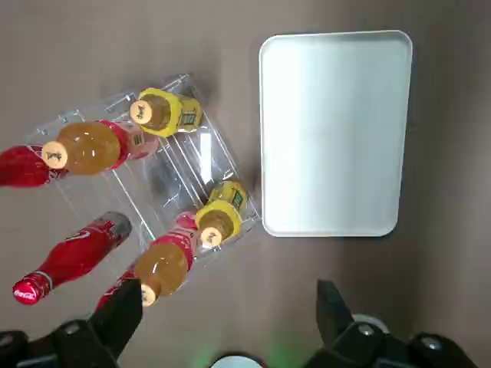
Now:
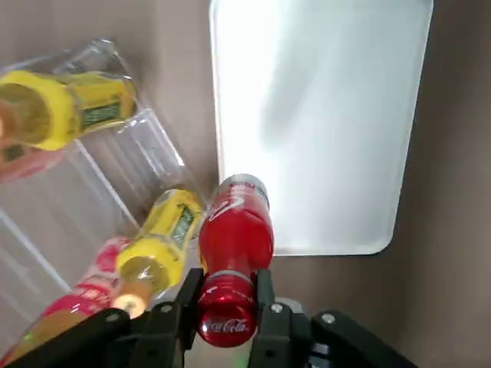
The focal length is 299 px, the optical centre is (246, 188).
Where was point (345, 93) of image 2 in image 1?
[354, 109]
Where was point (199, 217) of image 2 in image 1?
[246, 201]
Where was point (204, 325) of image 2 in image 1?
moved
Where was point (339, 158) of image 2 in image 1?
[351, 157]
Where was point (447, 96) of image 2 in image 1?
[430, 111]
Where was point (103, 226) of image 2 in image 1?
[169, 212]
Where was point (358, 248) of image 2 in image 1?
[370, 232]
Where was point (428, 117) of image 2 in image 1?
[417, 126]
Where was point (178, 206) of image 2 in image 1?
[232, 189]
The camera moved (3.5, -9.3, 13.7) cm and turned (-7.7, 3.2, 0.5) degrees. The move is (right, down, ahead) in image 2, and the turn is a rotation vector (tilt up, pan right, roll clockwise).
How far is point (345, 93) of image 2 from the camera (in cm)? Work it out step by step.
In image 1: (354, 109)
Lens distortion: small
With the camera's turn undone = (354, 109) rotated by (7.7, -3.2, -0.5) degrees = (339, 65)
Shift in y = 65 - 93 = -28 px
Pixels from centre = 65 - 188 = -123 px
Depth = (focal length × move down - pixels from centre × move ahead) / shift = (299 × (-9.3) - (-123) × 13.7) / (-28) = (-2780.7 - (-1685.1)) / (-28) = -1095.6 / (-28) = 39.1 cm
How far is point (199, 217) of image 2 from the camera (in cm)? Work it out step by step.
In image 1: (246, 201)
Lens distortion: small
With the camera's turn undone = (246, 201) rotated by (7.7, -3.2, -0.5) degrees = (229, 161)
Shift in y = 161 - 217 = -56 px
Pixels from centre = 161 - 188 = -27 px
Depth = (focal length × move down - pixels from centre × move ahead) / shift = (299 × (-9.3) - (-27) × 13.7) / (-56) = (-2780.7 - (-369.9)) / (-56) = -2410.8 / (-56) = 43.1 cm
